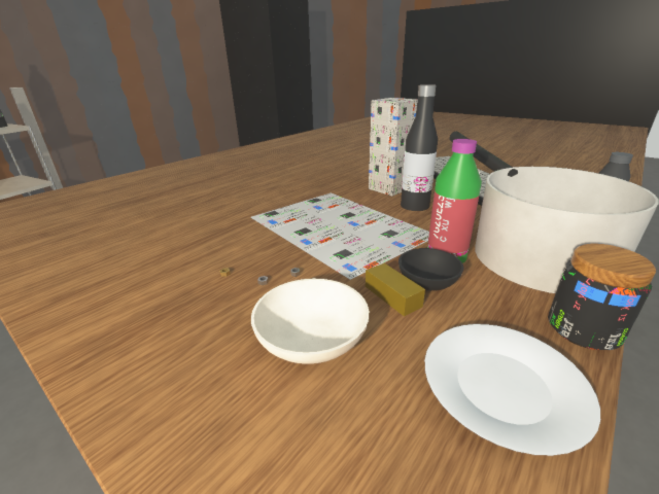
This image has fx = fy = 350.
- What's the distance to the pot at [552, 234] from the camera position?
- 425 mm.
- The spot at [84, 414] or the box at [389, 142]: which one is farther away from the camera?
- The box at [389, 142].
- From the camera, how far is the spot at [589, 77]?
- 1482 mm.
